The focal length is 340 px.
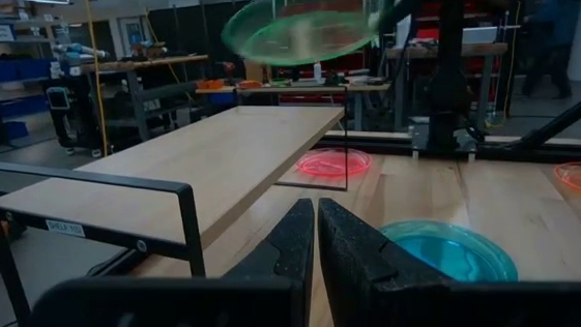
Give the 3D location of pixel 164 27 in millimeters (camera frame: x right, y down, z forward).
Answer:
(-1595, -1720, 4192)

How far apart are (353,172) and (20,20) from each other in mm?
5039

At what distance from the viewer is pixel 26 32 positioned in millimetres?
4029

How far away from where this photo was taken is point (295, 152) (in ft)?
1.146

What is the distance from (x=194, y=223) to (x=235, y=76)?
3388mm

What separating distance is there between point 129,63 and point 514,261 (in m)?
3.682

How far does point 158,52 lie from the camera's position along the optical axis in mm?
3723

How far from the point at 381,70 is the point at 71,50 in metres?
2.987

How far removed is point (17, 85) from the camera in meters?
3.687

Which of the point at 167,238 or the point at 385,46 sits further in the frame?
the point at 385,46

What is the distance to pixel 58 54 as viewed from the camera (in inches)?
128.66

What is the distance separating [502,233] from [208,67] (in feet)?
12.509

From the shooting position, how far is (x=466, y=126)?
2.277 feet

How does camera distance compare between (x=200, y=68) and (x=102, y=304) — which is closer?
(x=102, y=304)

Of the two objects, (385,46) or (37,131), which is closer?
(385,46)

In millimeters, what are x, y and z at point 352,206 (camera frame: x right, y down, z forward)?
(98, 68, 534)

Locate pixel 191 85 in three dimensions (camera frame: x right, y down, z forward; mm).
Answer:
(-1026, -807, 3447)

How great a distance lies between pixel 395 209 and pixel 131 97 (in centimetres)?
340.7

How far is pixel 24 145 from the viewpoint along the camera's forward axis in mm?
3755

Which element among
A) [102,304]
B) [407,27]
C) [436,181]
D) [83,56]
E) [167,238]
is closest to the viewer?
[102,304]

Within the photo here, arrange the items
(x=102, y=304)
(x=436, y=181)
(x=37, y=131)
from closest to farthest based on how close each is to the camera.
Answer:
(x=102, y=304) → (x=436, y=181) → (x=37, y=131)

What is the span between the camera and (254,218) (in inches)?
20.41

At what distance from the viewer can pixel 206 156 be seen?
0.349 m
